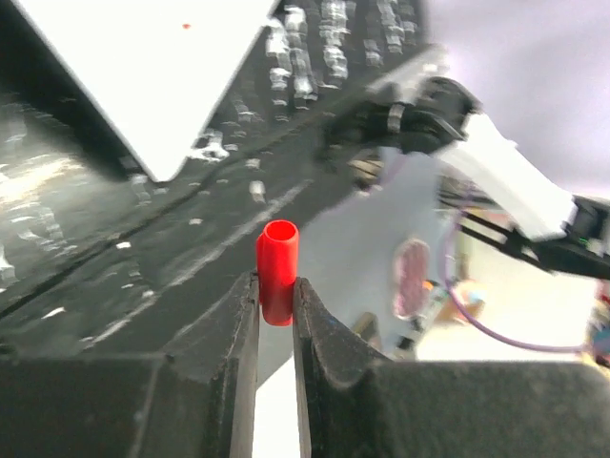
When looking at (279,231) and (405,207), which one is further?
(405,207)

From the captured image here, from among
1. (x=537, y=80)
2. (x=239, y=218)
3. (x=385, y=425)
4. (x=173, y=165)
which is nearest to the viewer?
(x=385, y=425)

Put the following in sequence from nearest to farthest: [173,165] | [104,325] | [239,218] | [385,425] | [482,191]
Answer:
[385,425] → [173,165] → [104,325] → [239,218] → [482,191]

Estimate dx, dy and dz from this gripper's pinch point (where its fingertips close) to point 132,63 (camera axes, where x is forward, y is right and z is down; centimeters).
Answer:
(8.4, -8.9, -11.5)

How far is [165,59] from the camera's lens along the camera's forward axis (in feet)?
0.862

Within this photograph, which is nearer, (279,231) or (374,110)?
(279,231)

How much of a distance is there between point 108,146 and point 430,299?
2.498 ft

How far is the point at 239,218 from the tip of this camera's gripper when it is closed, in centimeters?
31.1

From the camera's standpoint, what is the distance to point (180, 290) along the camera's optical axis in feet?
1.325

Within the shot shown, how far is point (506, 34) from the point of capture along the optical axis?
2.312 feet

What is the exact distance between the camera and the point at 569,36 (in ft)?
2.155

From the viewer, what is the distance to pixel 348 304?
2.177 ft

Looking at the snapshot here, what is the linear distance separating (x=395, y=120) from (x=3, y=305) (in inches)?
18.54

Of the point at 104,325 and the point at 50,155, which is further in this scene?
the point at 104,325

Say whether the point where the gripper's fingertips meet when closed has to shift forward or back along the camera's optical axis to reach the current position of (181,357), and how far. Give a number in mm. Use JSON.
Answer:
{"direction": "back", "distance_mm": 77}

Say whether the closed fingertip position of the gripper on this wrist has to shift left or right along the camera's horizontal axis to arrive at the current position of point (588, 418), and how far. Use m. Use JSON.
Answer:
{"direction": "right", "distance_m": 0.033}

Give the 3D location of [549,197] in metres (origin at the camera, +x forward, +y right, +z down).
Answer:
(0.530, 0.306, -0.039)

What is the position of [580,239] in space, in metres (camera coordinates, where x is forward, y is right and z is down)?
(0.534, 0.347, 0.014)

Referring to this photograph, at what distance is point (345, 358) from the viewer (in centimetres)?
7.5

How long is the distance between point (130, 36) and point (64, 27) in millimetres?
47

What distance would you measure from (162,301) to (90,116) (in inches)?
7.05

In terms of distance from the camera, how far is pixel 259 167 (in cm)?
46.4

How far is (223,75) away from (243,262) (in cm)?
20.3

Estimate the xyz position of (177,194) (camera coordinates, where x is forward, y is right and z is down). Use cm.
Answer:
(38.5, -12.1, -3.3)

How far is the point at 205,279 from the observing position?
426 mm

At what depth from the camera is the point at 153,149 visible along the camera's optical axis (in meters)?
0.291

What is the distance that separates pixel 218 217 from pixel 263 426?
0.300 meters
